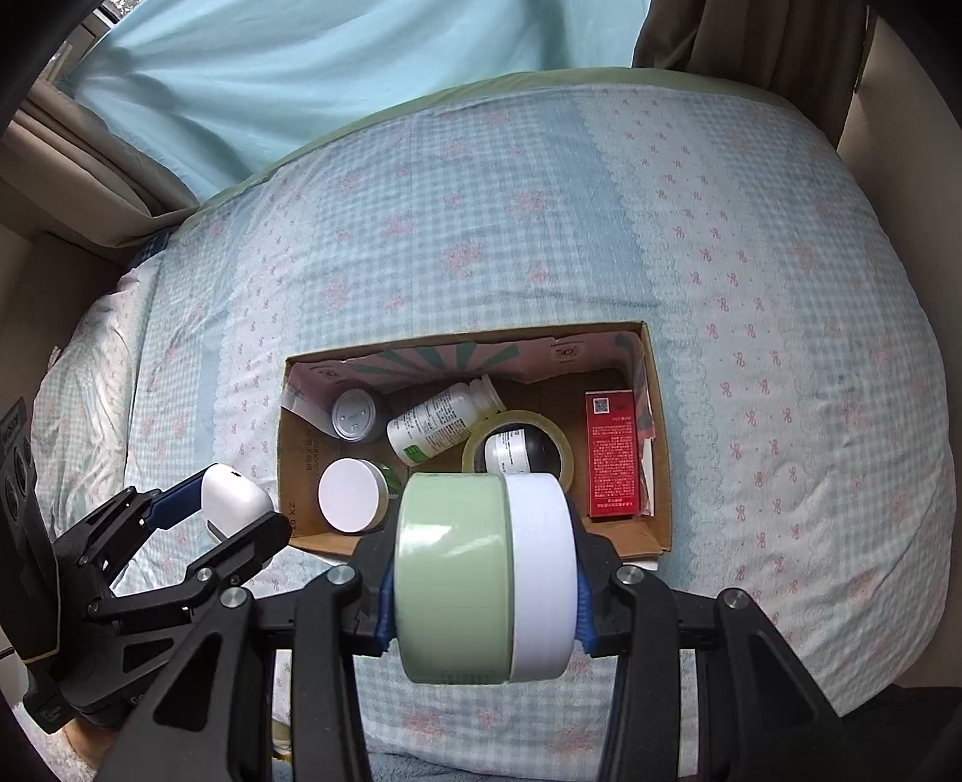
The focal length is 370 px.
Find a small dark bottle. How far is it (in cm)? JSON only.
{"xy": [511, 452], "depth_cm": 29.6}
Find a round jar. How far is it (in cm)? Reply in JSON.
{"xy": [481, 577], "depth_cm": 7.6}
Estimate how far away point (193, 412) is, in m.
0.47
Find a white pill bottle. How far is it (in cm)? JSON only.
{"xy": [445, 424], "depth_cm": 31.9}
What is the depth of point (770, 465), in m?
0.28
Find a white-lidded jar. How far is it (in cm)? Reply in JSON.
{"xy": [353, 494], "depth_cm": 31.3}
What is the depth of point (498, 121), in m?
0.42
